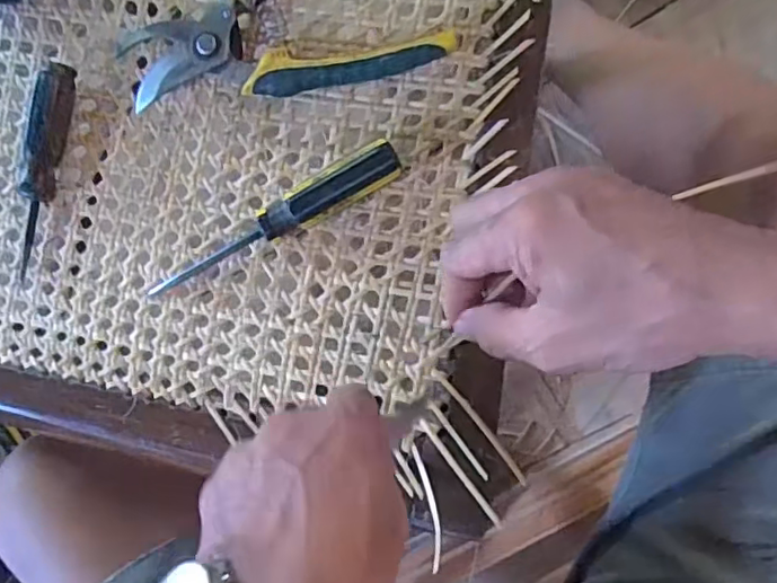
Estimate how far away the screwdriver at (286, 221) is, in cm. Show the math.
Edge pixels: (147, 296), (396, 153)
Actual size across the line of sight ≈ 16.5 cm
Apparent size = sqrt((396 - 147)^2 + (296 - 153)^2) = 287 px
Focal length ≈ 640 px
Depth = focal length * actual size / apparent size = 640 * 16.5 / 287 = 36.8 cm
